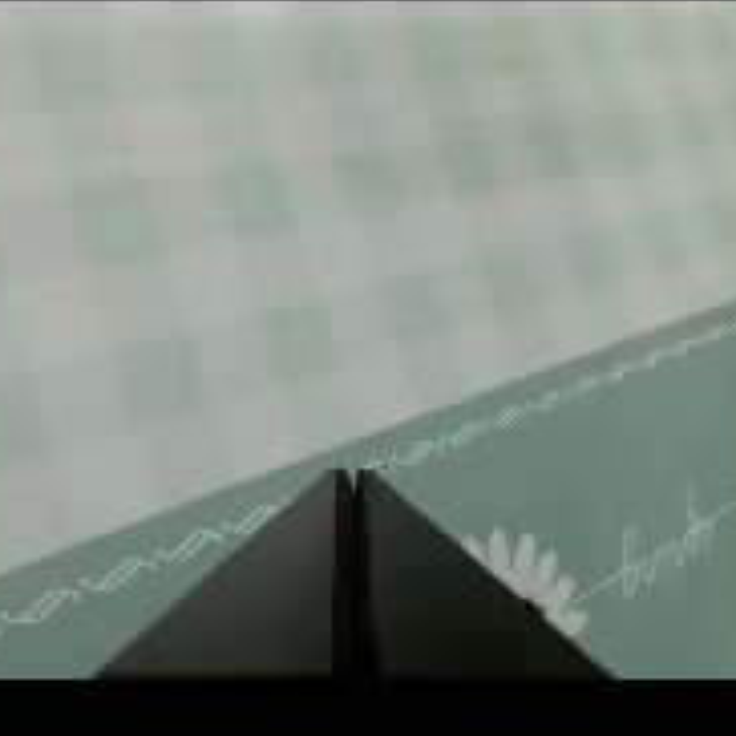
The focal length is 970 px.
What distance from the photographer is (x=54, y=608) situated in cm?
40.0

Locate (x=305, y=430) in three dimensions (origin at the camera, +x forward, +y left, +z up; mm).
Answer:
(478, 31, -31)

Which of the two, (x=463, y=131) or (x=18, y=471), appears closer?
(x=18, y=471)

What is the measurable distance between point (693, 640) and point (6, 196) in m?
0.459

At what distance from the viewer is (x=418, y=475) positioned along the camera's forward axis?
50.8cm

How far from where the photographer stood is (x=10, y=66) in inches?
17.20

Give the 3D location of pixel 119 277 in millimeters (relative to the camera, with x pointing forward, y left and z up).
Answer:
(443, 114, 42)

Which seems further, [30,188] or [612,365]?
[612,365]

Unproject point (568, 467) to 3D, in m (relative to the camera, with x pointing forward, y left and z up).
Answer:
(0.567, -0.116, -0.058)

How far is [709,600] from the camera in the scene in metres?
0.605

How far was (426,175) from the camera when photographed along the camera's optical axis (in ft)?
1.830

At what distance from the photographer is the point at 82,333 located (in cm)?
42.9

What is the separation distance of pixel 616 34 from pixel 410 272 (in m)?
0.282

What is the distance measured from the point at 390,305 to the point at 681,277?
0.246 m

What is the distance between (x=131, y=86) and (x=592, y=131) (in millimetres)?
320

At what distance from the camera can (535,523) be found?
54.3 centimetres

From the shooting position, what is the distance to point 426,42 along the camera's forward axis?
23.03 inches

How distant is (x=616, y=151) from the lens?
656 mm

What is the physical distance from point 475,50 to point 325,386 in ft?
0.834

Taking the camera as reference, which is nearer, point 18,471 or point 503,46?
point 18,471

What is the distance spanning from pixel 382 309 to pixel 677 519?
0.241 meters
